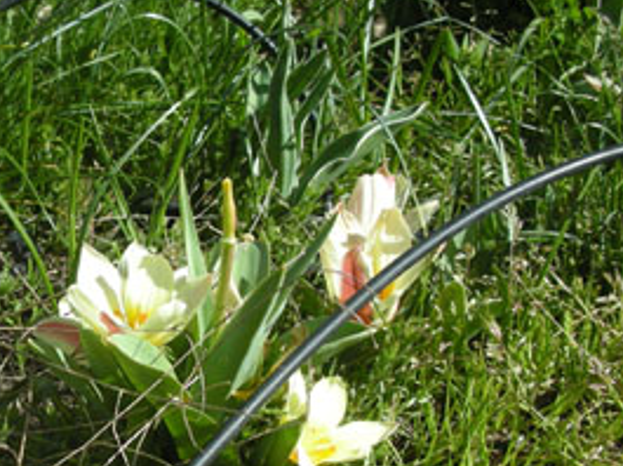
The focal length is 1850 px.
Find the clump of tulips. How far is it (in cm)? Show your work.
Location: (231, 335)
Endpoints: (71, 382), (414, 278)
Apparent size = sqrt((414 - 71)^2 + (382 - 278)^2) = 358 px
Physical size ≈ 24.2 cm
Depth = focal length * physical size / apparent size = 1850 * 24.2 / 358 = 125.1 cm
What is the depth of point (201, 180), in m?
1.630
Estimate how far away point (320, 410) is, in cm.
125.6
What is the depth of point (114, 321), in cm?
122.0
